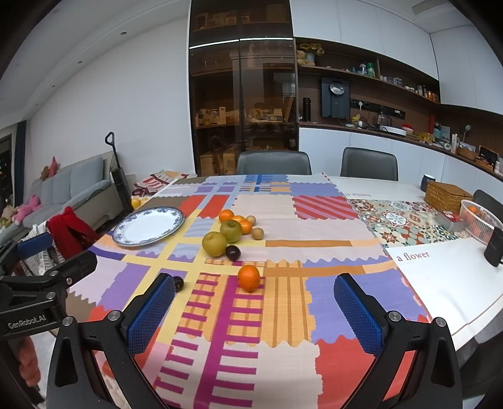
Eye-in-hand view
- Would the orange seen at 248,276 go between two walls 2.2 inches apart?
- yep
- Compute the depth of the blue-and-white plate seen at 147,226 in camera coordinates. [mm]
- Approximately 491 millimetres.
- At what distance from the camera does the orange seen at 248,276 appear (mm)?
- Maybe 285 millimetres.
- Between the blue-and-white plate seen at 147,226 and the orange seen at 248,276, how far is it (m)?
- 0.365 metres or so.
